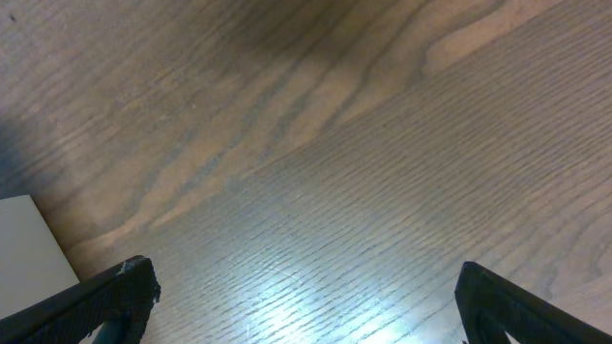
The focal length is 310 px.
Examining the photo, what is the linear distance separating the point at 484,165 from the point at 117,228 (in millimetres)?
265

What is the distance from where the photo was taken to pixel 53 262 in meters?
0.219

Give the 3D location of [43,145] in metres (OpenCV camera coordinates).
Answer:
(-0.190, -0.019, 0.222)

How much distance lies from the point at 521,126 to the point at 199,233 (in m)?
0.234

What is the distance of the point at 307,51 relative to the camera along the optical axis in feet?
0.688

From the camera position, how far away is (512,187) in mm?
215

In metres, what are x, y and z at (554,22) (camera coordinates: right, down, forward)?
(0.161, -0.097, 0.203)

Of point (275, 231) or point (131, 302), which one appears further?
point (275, 231)

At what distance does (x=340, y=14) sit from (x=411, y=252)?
0.556 ft

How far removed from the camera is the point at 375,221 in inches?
8.68

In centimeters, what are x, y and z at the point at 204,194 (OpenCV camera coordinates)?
(-7.2, 1.6, 22.2)

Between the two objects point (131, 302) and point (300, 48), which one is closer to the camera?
point (131, 302)

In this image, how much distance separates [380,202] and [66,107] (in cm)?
23.3

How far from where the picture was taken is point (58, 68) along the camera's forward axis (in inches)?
8.51

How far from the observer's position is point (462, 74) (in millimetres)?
208

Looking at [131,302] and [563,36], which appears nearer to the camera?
[131,302]

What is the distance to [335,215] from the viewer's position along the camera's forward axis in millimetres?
221

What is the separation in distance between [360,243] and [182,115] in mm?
153

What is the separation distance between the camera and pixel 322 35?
0.208 meters

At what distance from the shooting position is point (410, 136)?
21.3cm
